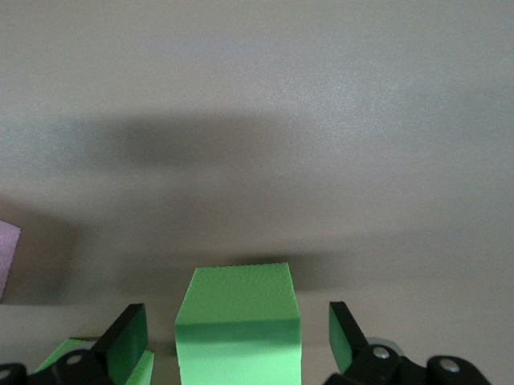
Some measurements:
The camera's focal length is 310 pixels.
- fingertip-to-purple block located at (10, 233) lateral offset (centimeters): left 14.1
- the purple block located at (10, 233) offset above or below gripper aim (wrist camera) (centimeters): up 3.3
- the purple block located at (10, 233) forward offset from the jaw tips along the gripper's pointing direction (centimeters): 3.0
